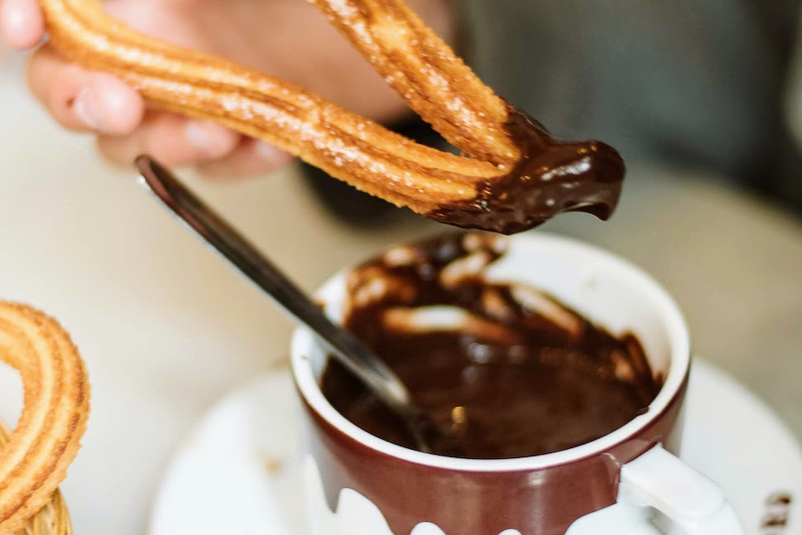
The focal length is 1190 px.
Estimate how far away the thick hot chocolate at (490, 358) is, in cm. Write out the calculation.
Edges: (322, 375), (660, 375)
Actual span parallel to the image plane ~ 14.8 cm
Apparent span = 660 - 322 = 338 px
Depth = focal length * actual span / apparent span = 1190 * 14.8 / 338 = 52.1 cm
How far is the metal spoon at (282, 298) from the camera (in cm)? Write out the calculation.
Edges: (139, 156), (428, 432)
Actual span parallel to the image plane ~ 16.0 cm
Apparent span = sqrt((428 - 139)**2 + (432 - 156)**2) = 400 px
Depth = focal length * actual span / apparent span = 1190 * 16.0 / 400 = 47.6 cm
